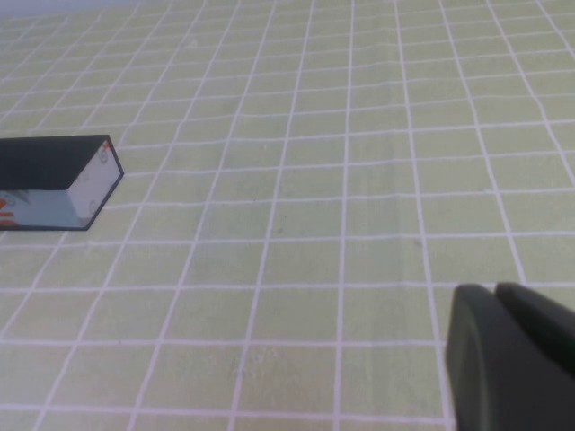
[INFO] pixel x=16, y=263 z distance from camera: 37.2 cm.
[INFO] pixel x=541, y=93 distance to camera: 44.0 cm.
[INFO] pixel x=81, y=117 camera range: 52.9 cm.
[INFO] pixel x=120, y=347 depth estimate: 30.4 cm.
